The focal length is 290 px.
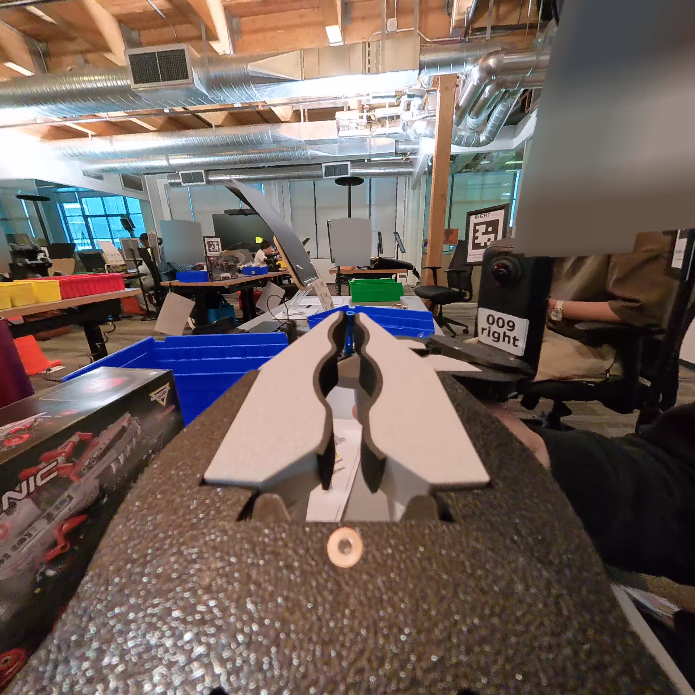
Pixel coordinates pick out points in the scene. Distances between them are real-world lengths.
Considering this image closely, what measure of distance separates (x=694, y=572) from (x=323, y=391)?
329mm

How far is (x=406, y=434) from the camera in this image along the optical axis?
75 millimetres

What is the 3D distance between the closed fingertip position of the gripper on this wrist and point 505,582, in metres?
0.121

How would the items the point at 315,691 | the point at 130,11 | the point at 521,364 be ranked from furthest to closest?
the point at 130,11 > the point at 521,364 > the point at 315,691

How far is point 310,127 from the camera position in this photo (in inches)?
195.61

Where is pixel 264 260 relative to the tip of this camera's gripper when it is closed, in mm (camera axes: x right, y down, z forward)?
(-1327, -1377, 4507)

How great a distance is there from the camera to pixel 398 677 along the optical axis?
0.038 metres

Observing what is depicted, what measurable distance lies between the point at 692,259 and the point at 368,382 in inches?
34.51

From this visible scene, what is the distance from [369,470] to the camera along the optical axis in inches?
2.97

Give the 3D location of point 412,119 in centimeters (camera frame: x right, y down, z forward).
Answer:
(95.5, -334.8, 428.4)

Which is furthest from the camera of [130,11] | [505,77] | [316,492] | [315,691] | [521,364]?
[130,11]

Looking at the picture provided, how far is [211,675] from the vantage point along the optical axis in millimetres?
38

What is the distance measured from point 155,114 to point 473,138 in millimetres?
4676

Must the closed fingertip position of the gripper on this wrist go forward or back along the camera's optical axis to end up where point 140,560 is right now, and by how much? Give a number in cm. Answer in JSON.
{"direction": "back", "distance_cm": 10.1}

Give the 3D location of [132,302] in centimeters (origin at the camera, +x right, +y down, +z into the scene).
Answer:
(-365.4, -76.0, 495.9)

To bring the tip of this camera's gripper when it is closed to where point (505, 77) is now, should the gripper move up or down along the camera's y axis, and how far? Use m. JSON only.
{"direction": "up", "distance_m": 2.444}

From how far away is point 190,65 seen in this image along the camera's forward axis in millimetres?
2830

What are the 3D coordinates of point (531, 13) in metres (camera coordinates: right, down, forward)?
(1.774, -3.216, 2.805)

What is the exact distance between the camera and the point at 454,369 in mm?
168

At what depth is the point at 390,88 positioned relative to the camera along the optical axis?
10.039 ft

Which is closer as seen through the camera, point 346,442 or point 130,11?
point 346,442

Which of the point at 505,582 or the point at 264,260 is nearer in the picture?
the point at 505,582

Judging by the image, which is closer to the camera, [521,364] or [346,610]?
[346,610]

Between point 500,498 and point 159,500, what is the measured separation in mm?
71

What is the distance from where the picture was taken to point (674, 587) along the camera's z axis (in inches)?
14.19

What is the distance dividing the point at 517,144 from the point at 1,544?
5875 mm

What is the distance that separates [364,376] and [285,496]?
5.1 cm
